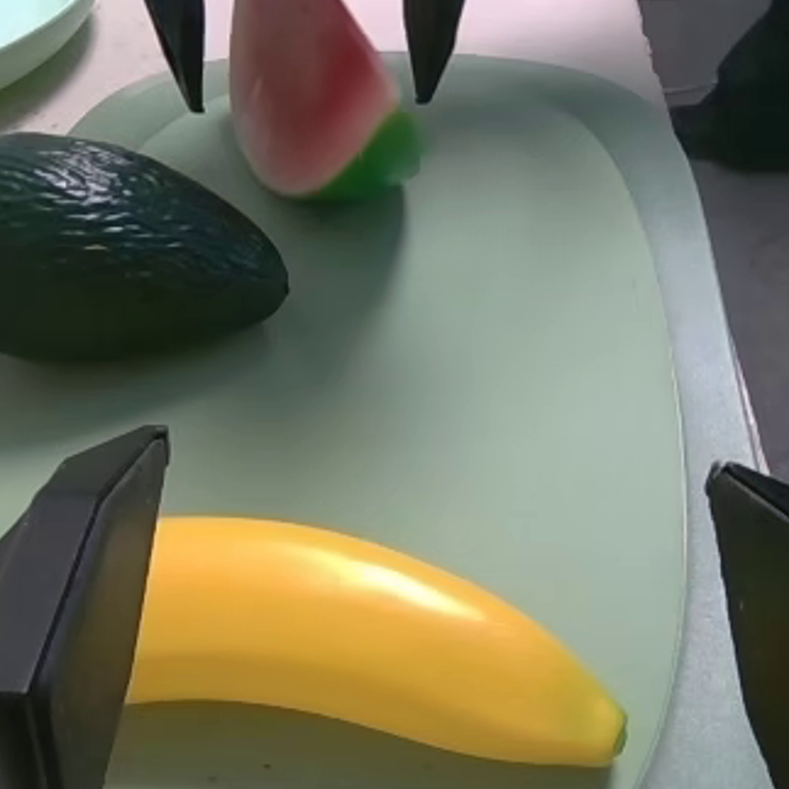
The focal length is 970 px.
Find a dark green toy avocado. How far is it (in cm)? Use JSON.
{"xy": [62, 247], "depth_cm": 21.8}
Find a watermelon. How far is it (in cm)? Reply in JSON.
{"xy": [323, 130], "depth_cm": 26.1}
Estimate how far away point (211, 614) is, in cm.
16.2
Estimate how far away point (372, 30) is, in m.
0.377
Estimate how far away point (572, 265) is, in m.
0.266
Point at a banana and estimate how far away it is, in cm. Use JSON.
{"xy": [269, 614], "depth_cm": 16.1}
